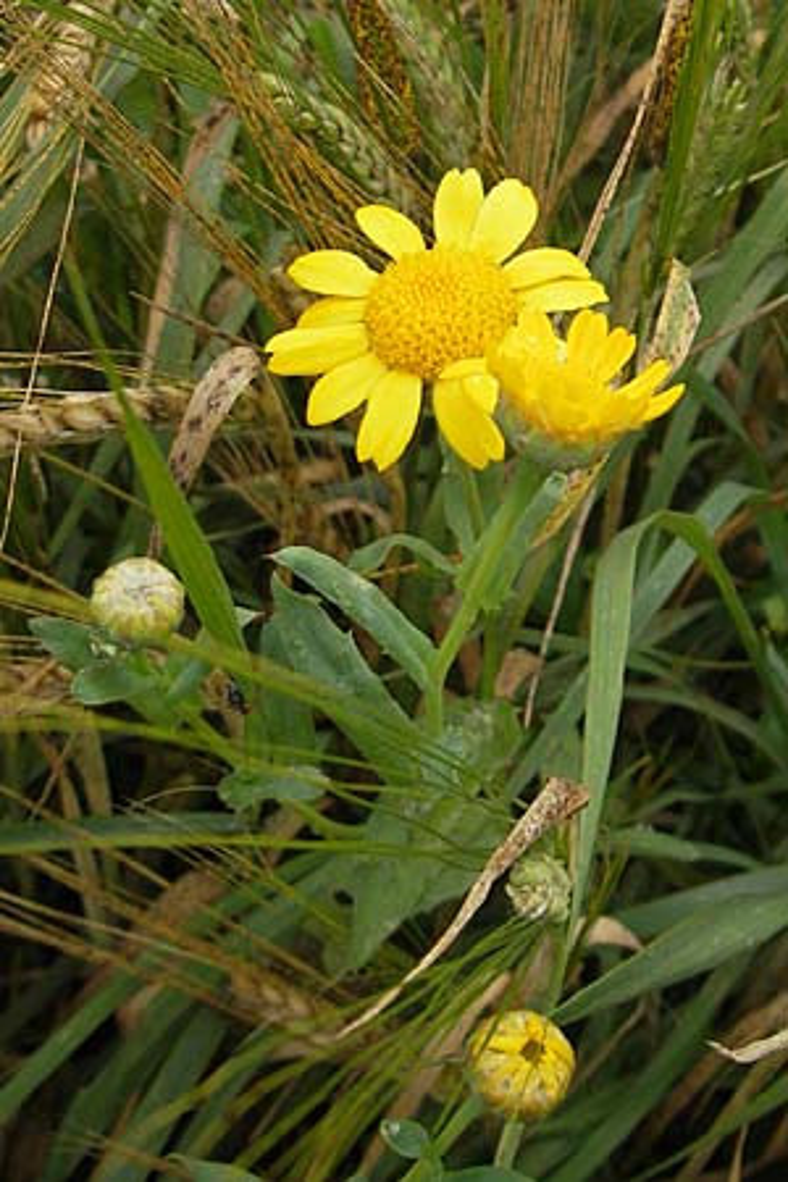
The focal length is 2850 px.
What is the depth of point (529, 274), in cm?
39.0
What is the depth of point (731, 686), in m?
0.509
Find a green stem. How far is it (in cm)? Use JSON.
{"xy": [487, 566], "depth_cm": 37.0}
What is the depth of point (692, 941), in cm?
43.2
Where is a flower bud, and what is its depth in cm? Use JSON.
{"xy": [521, 1065], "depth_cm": 37.5}
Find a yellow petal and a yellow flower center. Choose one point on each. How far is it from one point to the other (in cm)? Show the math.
Yellow petal: pixel (316, 348), depth ≈ 38.0 cm
Yellow flower center: pixel (437, 311), depth ≈ 37.9 cm
Offset in the image plane ≈ 1.7 cm
Depth offset = 38.0 - 37.9 = 0.1 cm
Total distance = √(offset in the image plane² + depth offset²) = √(1.7² + 0.1²) = 1.7 cm
